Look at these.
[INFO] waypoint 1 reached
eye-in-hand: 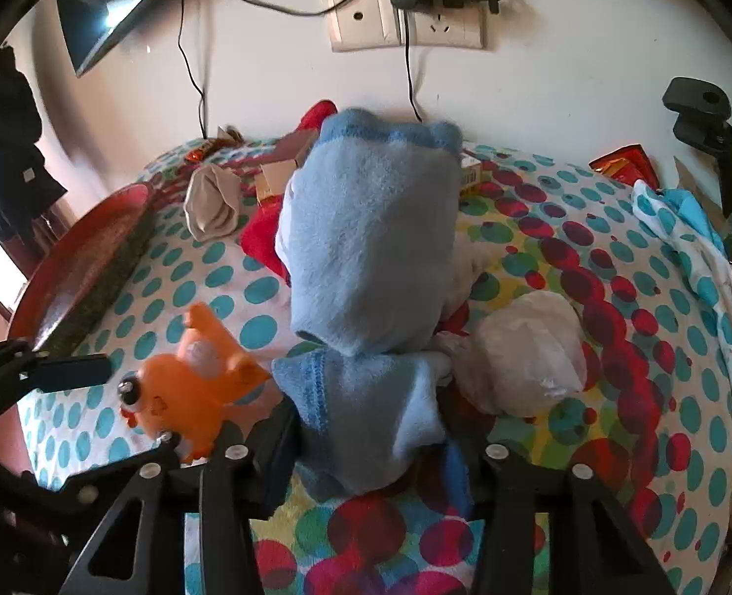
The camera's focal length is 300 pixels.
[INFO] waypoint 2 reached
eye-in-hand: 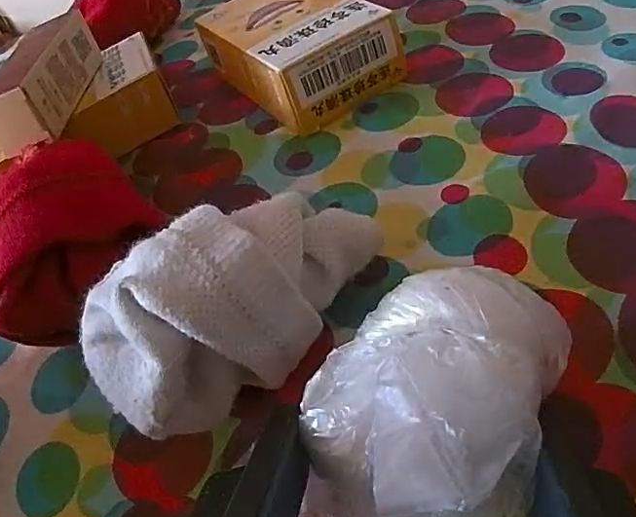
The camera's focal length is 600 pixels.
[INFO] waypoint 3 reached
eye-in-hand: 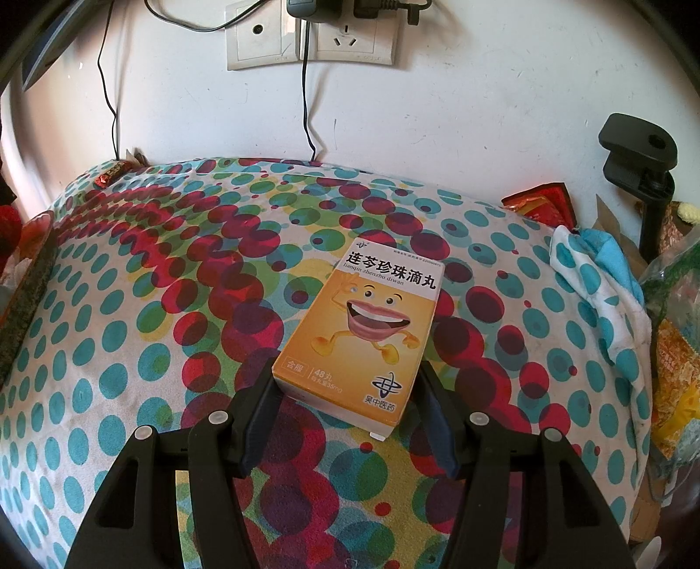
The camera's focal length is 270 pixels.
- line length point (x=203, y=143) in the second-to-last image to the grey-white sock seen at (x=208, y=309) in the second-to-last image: 12.7 centimeters.
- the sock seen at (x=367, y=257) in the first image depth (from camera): 8.7 centimeters.
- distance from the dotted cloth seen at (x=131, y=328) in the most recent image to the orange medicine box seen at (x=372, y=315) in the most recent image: 15.3 centimeters.
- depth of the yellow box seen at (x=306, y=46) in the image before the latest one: 20.2 centimeters.
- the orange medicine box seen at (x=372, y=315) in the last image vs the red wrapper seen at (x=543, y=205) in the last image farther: The red wrapper.
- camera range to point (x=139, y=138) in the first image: 49.2 centimeters.
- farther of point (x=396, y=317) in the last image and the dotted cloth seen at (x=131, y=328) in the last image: The dotted cloth seen at (x=131, y=328) in the last image.
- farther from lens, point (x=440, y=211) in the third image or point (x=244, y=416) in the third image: Point (x=440, y=211) in the third image.
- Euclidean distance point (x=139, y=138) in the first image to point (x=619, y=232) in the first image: 86.5 centimeters.
